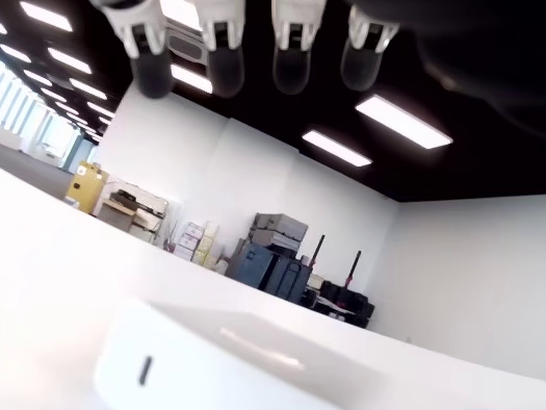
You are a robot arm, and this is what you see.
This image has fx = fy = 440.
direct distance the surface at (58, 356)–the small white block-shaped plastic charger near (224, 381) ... 0.06 m
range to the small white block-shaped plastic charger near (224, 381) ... 0.08 m
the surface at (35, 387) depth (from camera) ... 0.08 m
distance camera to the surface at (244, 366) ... 0.08 m
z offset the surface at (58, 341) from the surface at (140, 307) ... 0.02 m
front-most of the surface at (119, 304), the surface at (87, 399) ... the surface at (87, 399)
